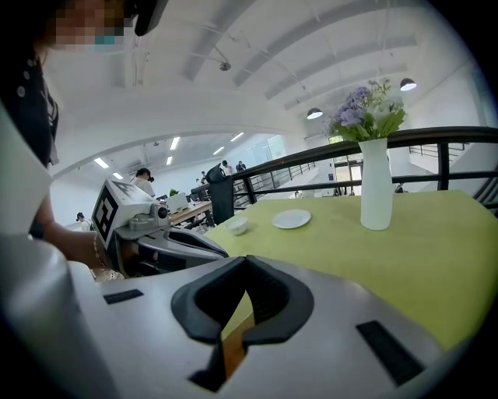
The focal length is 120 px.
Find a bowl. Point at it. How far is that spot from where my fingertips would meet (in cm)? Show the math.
Where the fingertips would meet: at (239, 250), depth: about 10.7 cm
Bowl: at (236, 225), depth: about 45.9 cm
Ahead = object depth - fingertip depth = 45.9 - 10.7 = 35.2 cm
Right of the fingertips: about -3.6 cm
Down from the fingertips: about 6.8 cm
Distance = sqrt(ahead^2 + right^2 + down^2) = sqrt(35.2^2 + (-3.6)^2 + 6.8^2) = 36.0 cm
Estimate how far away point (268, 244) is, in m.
0.346
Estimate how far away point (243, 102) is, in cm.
300.4
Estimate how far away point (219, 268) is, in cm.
7.6
